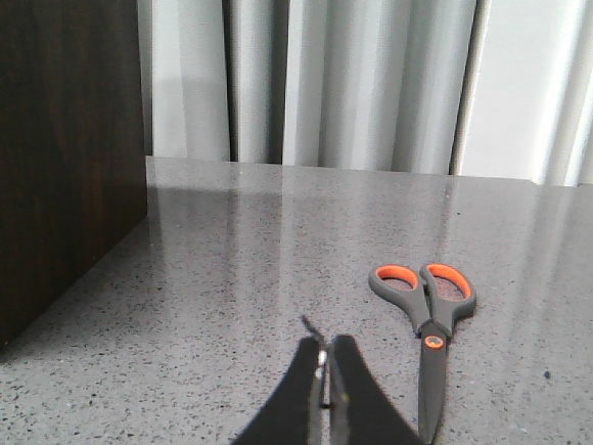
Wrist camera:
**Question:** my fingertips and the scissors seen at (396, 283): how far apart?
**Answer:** 27.7 cm

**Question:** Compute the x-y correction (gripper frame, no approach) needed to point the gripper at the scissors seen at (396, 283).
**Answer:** right by 5.4 cm, down by 10.1 cm

